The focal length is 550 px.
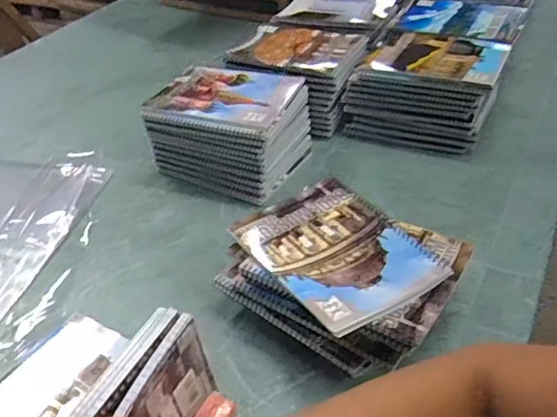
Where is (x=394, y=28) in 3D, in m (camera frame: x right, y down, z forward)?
(0.205, -0.317, 0.970)

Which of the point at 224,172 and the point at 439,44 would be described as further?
the point at 439,44

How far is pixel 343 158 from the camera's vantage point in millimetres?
897

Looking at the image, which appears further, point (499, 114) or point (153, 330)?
point (499, 114)

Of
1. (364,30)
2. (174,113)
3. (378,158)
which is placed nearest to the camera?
(174,113)

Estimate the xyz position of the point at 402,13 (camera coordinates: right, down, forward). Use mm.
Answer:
(247, -388, 1092)

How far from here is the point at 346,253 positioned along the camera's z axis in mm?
577

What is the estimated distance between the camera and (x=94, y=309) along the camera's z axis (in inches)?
25.87

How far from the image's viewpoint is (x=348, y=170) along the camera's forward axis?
0.84 meters

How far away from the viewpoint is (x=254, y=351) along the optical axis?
0.60 meters

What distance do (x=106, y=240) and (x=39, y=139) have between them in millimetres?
345

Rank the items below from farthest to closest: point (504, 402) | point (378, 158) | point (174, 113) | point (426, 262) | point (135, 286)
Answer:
point (378, 158), point (174, 113), point (135, 286), point (426, 262), point (504, 402)

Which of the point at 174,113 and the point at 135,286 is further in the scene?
the point at 174,113

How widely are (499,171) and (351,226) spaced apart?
0.33 metres

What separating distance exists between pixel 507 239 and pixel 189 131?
1.490ft

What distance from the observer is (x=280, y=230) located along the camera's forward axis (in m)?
0.61

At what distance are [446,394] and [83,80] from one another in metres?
1.02

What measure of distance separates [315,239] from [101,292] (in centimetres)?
28.1

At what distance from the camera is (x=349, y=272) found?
0.55m

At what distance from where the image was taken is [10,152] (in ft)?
3.18

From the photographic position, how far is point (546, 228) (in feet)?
2.37

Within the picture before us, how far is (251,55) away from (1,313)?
0.56 m

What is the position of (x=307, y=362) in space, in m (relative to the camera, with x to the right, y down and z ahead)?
(0.030, 0.163, 0.581)
